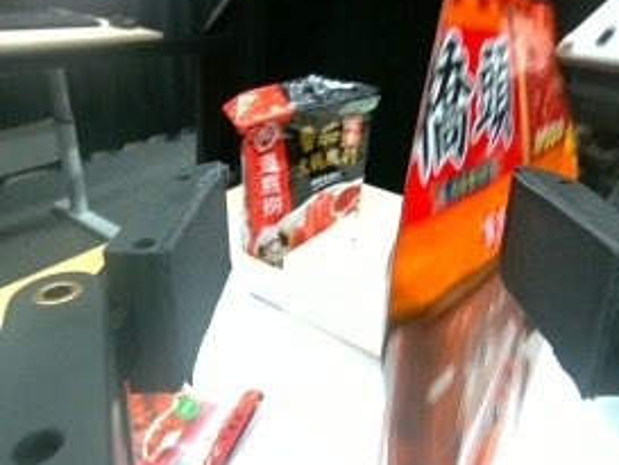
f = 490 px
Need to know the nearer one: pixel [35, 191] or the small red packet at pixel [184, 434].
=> The small red packet at pixel [184, 434].
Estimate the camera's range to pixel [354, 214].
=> Around 21.0 in.
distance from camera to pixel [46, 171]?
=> Around 91.7 in.
